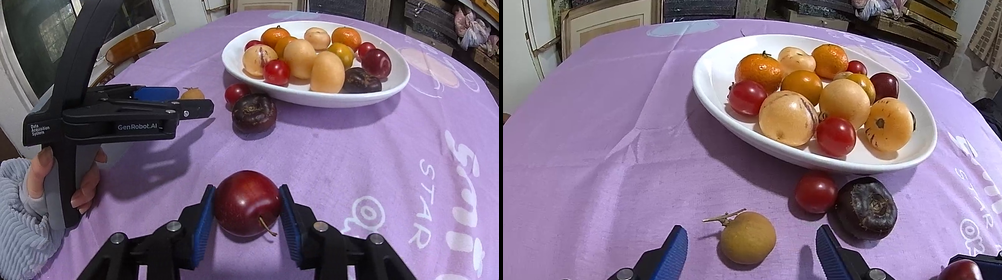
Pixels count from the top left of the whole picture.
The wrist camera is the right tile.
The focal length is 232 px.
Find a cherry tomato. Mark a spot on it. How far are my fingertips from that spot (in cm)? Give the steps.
Where the fingertips would meet: pixel (752, 228), depth ≈ 13.1 cm
Cherry tomato: pixel (816, 192), depth ≈ 13.7 cm
Ahead = object depth − fingertip depth = 13.7 − 13.1 = 0.6 cm
Right of the fingertips ≈ 3.9 cm
Down from the fingertips ≈ -2.0 cm
Straight-line distance = √(ahead² + right² + down²) = √(0.6² + 3.9² + (-2.0)²) = 4.4 cm
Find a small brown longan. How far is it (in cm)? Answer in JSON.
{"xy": [748, 239], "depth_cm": 11.3}
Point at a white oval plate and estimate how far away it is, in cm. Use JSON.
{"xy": [710, 78], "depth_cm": 21.0}
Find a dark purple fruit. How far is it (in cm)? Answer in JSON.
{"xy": [866, 208], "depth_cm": 13.0}
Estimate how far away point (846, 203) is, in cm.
13.3
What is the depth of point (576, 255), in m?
0.112
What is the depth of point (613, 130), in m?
0.193
